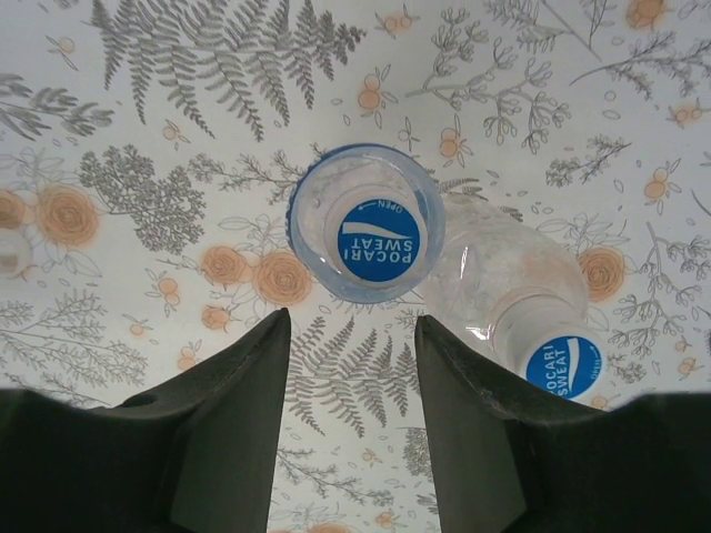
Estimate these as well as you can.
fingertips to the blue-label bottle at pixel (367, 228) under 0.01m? no
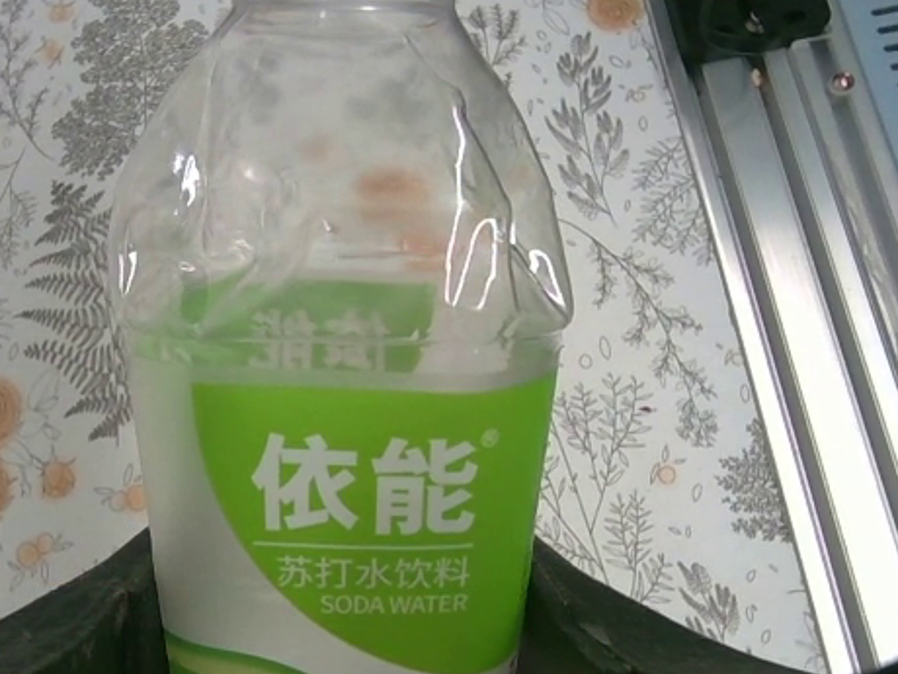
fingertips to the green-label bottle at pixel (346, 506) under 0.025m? no
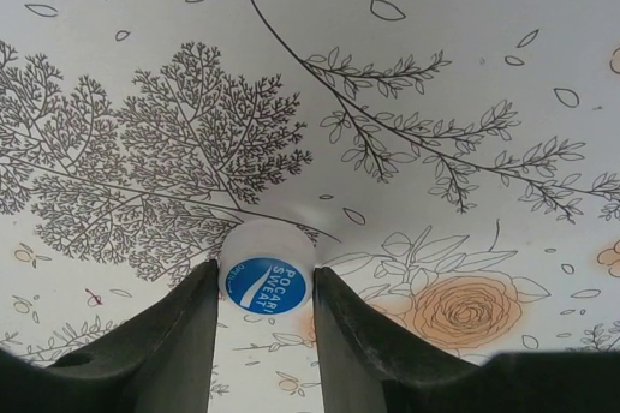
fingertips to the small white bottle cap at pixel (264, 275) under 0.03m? yes
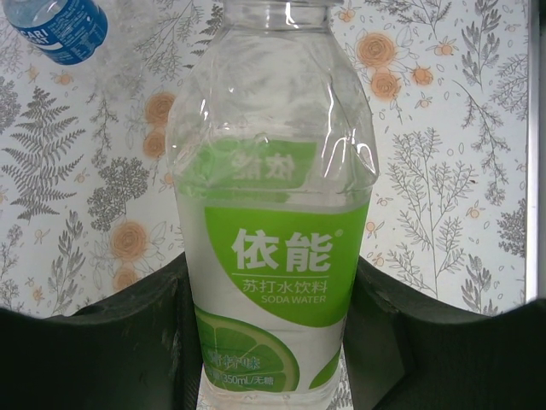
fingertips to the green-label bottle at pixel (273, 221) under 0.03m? no
